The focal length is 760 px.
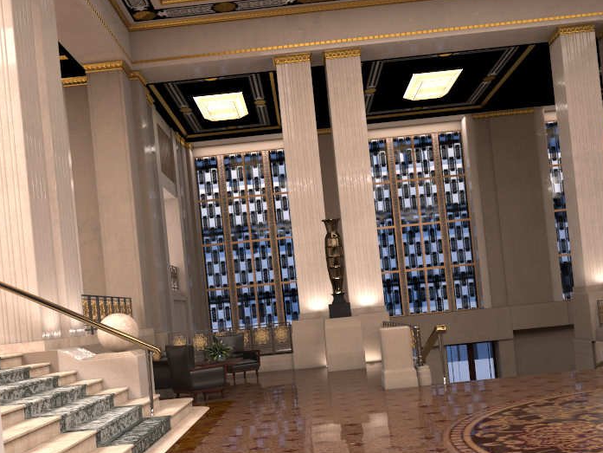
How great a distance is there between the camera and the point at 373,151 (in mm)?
23185

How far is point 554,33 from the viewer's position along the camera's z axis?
1621 cm

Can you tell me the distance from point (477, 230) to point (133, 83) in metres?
11.1

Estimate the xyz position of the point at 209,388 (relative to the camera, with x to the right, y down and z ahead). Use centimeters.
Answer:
(-130, 229, 1063)

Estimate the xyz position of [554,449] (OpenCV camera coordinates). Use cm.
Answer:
(180, 158, 534)

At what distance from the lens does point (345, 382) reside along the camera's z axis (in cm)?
1143

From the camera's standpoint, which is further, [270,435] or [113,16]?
[113,16]

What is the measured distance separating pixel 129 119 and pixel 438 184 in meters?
10.7

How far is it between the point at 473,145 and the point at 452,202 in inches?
69.2

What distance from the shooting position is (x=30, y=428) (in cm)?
574

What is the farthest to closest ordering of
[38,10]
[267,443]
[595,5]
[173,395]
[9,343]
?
[595,5] → [173,395] → [38,10] → [9,343] → [267,443]

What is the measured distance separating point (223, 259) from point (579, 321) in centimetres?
1085

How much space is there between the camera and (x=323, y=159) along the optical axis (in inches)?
886

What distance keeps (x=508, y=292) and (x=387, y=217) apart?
4144mm

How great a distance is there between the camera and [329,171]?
73.7 ft

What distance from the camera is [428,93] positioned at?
65.0ft

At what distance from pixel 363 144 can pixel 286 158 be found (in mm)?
1591

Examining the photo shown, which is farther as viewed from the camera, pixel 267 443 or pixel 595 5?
pixel 595 5

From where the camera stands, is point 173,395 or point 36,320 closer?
point 36,320

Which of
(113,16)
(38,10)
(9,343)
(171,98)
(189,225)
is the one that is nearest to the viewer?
(9,343)

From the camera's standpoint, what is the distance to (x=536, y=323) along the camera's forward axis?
21586 millimetres

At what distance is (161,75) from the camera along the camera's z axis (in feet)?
53.7

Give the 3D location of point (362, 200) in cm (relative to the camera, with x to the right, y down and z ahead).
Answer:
(123, -52, 1561)
